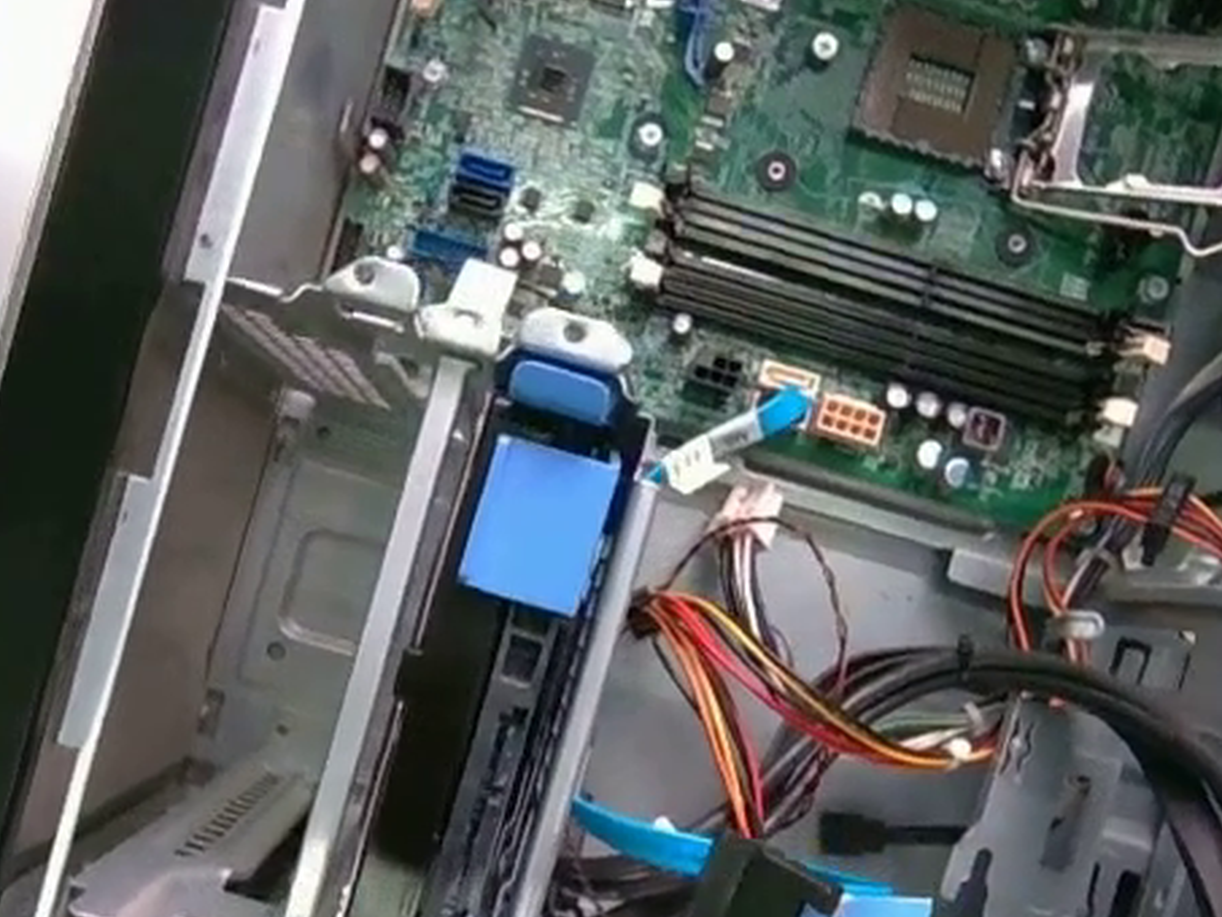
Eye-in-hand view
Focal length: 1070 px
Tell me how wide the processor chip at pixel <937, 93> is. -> roughly 4.1 centimeters
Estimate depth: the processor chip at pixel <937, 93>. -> roughly 31.5 centimeters
